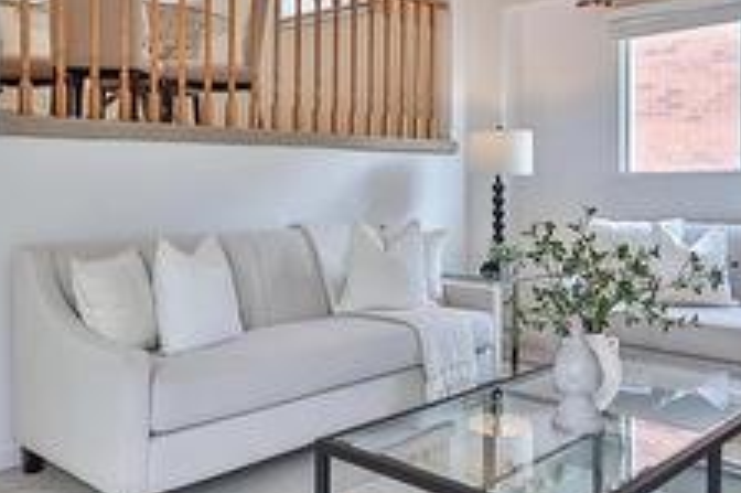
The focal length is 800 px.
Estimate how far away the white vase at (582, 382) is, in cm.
243.6
